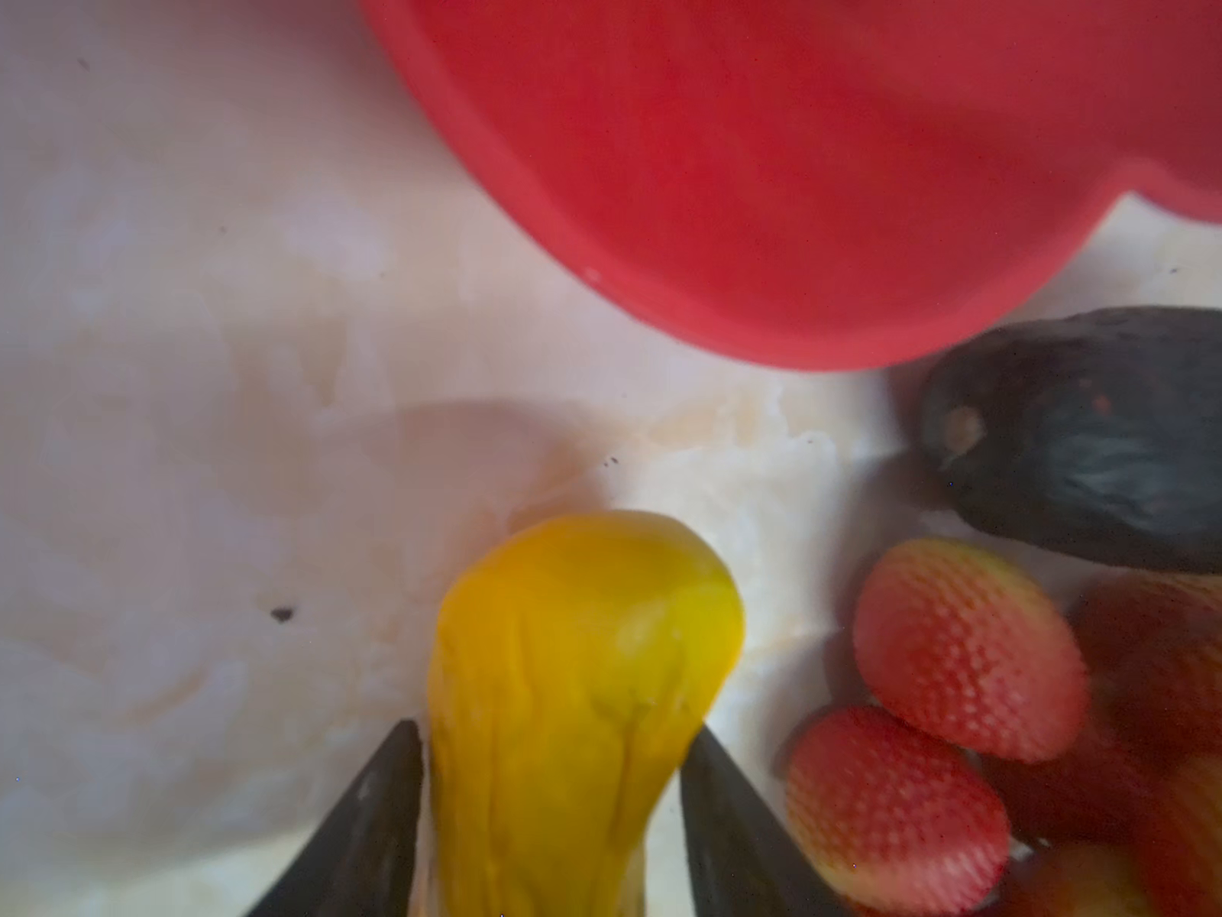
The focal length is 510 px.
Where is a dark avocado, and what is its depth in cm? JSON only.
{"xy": [1113, 425], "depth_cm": 8.3}
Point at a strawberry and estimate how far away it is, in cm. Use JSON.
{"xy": [971, 663], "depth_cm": 9.5}
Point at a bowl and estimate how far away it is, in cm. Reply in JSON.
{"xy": [945, 154], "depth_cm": 6.6}
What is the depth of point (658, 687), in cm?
6.4
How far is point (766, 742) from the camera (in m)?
0.127
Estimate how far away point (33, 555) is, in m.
0.082
